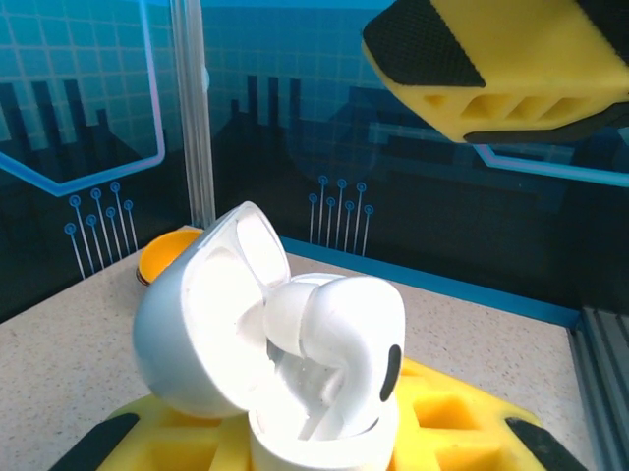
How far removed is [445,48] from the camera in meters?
0.080

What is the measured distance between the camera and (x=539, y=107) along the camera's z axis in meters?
0.091

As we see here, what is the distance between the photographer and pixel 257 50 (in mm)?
658

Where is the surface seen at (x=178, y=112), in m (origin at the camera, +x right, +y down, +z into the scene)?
(-0.260, -0.235, 0.729)

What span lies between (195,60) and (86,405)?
1.896ft

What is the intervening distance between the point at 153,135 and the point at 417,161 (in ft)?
1.529

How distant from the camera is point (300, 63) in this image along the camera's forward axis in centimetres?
63.6

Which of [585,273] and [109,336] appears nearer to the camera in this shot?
[109,336]

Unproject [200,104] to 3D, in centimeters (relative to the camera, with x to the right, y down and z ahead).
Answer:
(-21.7, -25.0, 72.8)

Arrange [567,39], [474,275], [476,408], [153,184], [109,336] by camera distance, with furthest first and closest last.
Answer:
1. [153,184]
2. [474,275]
3. [109,336]
4. [567,39]
5. [476,408]

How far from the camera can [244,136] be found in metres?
0.738

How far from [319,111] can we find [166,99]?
284mm

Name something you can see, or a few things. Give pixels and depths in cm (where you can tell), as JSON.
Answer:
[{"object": "white charging case", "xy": [211, 339]}, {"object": "white earbud", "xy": [339, 329], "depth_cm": 5.3}]

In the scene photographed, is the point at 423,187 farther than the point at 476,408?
Yes

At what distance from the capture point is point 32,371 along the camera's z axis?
1.440 feet

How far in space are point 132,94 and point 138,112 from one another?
30mm

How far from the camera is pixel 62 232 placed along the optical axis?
22.44 inches

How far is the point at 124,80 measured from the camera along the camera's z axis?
0.609 m
